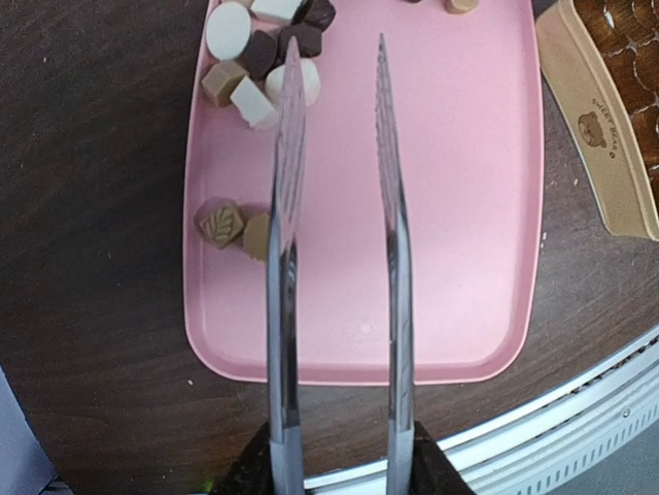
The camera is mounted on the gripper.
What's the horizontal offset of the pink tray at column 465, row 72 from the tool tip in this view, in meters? Right 0.081 m.
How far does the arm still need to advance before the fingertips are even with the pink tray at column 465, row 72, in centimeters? About 16.5 cm.
